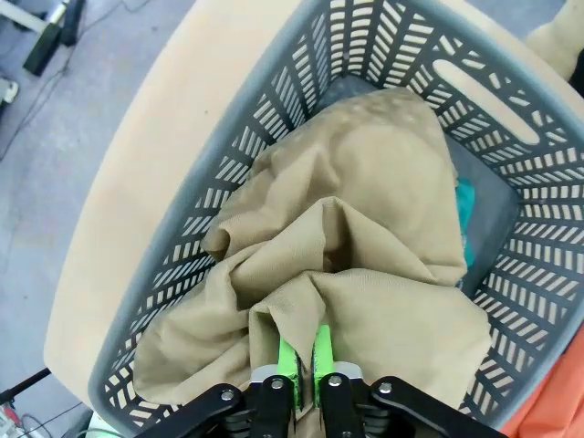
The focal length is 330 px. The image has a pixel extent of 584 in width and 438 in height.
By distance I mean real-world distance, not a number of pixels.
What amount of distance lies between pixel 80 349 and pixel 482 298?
415 mm

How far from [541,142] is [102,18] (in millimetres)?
1704

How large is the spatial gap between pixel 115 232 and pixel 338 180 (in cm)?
22.7

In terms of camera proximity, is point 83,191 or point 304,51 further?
point 83,191

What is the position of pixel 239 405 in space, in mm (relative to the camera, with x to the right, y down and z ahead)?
(-17, 52, 90)

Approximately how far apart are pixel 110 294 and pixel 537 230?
0.391 m

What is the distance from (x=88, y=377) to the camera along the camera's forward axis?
31.2 cm

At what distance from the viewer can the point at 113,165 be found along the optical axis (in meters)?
0.279

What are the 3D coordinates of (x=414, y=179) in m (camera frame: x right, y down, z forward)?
(0.068, -0.031, 0.179)

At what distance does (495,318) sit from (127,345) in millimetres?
255

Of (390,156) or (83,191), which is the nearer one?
(390,156)

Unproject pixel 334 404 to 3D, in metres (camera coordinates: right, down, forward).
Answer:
(0.011, 0.050, 0.087)

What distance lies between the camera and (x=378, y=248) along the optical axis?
0.150 m

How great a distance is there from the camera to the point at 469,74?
15.5 cm

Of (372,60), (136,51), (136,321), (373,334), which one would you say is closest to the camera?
(373,334)

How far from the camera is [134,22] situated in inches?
43.35

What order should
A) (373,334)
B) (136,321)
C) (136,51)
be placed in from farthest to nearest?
(136,51) → (136,321) → (373,334)

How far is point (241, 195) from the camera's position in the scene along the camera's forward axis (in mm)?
184

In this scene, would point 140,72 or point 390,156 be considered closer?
point 390,156

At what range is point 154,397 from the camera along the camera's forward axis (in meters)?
0.172

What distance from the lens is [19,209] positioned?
124.2 centimetres

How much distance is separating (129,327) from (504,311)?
249mm

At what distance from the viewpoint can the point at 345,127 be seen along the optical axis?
0.181m
